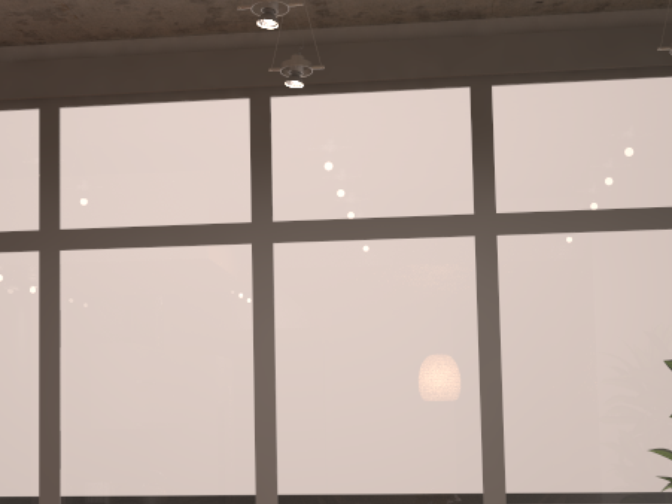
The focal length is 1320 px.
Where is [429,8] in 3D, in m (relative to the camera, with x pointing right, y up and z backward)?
(0.42, 1.09, -5.96)

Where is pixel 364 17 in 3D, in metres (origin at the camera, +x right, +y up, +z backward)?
(0.13, 1.07, -6.05)

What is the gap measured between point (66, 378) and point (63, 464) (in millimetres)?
403

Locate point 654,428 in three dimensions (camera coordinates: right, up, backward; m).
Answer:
(1.39, -0.78, -5.85)

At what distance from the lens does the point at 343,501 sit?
591 cm

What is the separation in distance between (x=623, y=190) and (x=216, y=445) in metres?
2.16

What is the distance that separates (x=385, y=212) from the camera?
6.06 meters

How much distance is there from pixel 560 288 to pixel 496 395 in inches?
22.0

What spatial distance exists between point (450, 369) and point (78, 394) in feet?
5.67

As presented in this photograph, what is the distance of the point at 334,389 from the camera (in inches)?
235

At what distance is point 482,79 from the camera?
6.10 m

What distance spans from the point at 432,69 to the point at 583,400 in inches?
64.5

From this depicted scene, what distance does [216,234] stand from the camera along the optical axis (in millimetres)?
6107

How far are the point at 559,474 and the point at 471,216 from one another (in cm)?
121

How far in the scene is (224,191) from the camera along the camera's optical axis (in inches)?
242

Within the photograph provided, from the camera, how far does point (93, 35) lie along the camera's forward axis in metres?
6.18

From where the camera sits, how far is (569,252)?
597 cm

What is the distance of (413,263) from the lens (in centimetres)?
602
